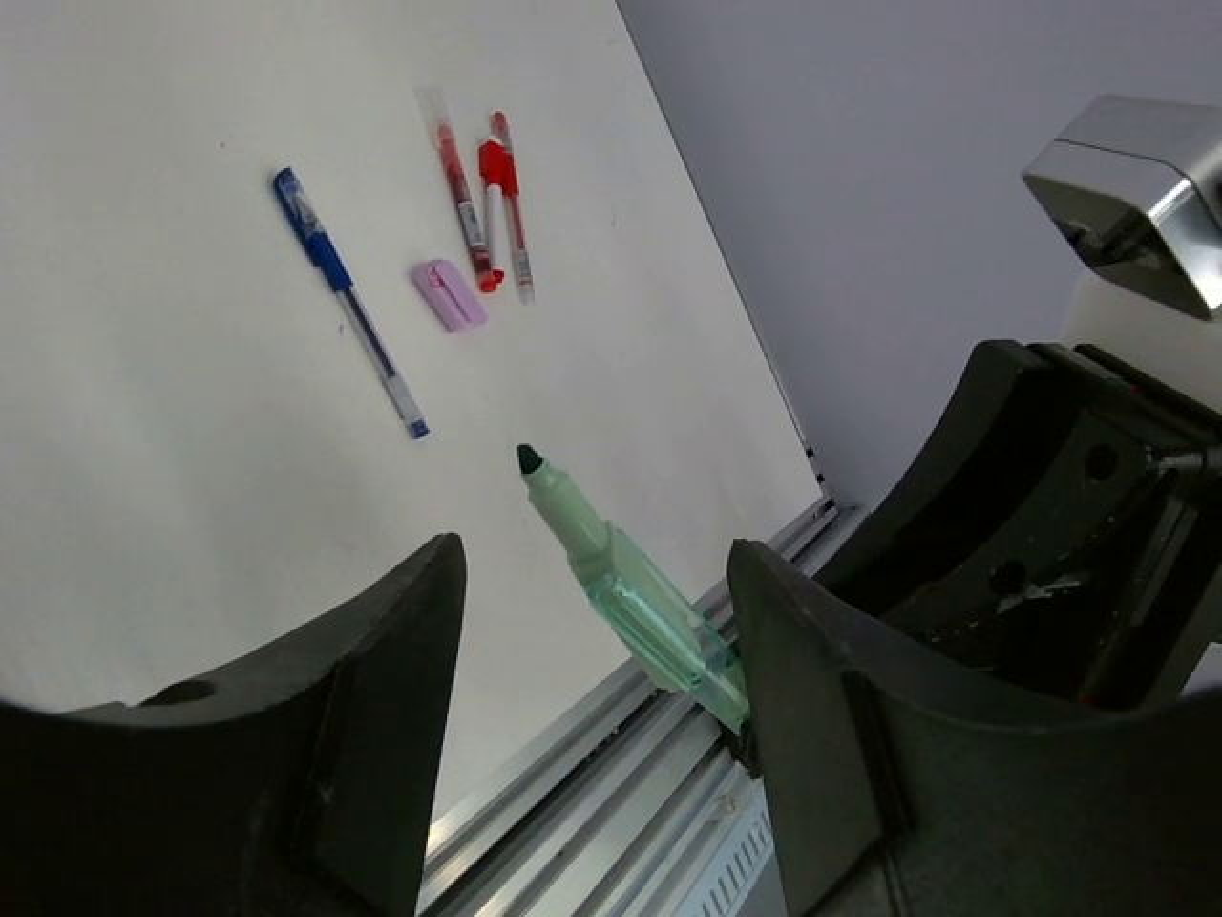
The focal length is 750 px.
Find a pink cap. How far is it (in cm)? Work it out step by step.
Pixel: (451, 297)
Opposite edges: (426, 262), (470, 325)
Span in the image = √((470 − 426)² + (325 − 262)²) = 77 px
True span ≈ 4.1 cm
Distance from the camera = focal length × true span ÷ span in the image = 750 × 4.1 ÷ 77 = 39.9 cm
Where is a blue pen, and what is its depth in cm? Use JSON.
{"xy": [350, 306], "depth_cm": 37.7}
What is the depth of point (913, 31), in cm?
69.6
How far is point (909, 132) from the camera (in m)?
0.72
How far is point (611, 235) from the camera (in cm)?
60.1
